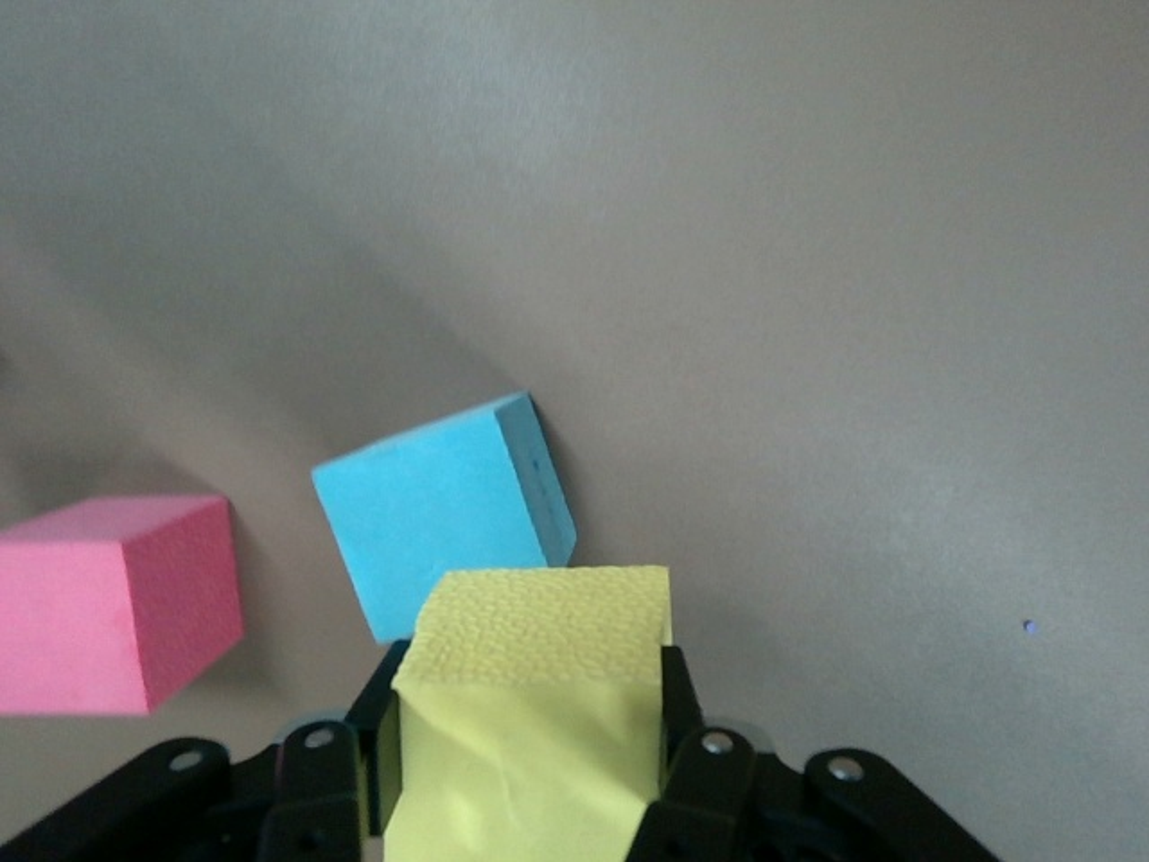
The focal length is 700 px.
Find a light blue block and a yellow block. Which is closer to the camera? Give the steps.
Light blue block: pixel (460, 492), depth ≈ 21.0 cm
Yellow block: pixel (528, 681), depth ≈ 13.5 cm
Comparison: 13.5 < 21.0
Closer to the camera: yellow block
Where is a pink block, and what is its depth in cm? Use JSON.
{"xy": [117, 584], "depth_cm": 22.4}
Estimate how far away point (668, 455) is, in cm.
25.9
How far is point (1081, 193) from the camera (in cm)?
23.0
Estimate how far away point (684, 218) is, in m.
0.24
